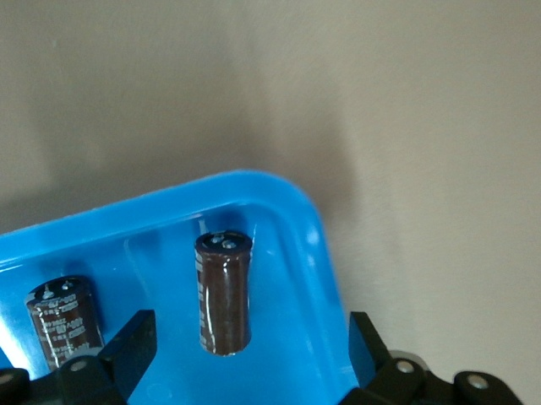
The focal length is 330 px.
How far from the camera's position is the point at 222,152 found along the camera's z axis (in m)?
0.173

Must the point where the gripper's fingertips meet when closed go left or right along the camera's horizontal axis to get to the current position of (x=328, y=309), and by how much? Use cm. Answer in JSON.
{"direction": "right", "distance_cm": 3.8}

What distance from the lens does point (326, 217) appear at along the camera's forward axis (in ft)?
0.606

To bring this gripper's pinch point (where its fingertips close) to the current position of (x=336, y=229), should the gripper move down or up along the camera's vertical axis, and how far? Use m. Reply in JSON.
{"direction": "up", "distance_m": 0.049}

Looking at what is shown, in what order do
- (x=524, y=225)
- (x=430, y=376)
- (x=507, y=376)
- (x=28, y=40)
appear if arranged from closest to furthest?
1. (x=430, y=376)
2. (x=28, y=40)
3. (x=524, y=225)
4. (x=507, y=376)

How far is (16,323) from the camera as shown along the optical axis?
0.202m

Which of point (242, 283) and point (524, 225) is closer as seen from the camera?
point (242, 283)

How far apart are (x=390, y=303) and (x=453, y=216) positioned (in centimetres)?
6.5

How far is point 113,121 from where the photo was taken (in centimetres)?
16.8

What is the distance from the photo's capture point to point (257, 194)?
0.144 m

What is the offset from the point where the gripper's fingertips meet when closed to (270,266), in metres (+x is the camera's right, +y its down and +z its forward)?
(0.008, -0.027, 0.026)

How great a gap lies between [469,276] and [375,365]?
0.119 metres

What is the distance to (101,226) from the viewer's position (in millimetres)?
147

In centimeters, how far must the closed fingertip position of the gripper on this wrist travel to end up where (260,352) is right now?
5.5

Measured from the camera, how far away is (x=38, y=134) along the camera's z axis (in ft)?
0.557

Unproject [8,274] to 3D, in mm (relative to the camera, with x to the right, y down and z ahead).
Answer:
(-156, 41, 192)

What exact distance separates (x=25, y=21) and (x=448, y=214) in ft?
0.775

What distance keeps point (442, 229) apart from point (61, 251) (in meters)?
0.220

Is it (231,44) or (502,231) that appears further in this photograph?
(502,231)

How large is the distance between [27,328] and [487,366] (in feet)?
0.986

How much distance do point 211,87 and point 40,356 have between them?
202mm

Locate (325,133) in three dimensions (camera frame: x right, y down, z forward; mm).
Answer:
(27, -38, 170)

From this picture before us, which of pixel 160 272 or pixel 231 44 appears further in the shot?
pixel 160 272

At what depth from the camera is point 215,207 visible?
0.145m

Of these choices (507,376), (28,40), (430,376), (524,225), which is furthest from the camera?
(507,376)

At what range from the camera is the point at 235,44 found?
157 mm

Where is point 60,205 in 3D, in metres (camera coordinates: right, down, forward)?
(-0.119, 0.000, 0.182)
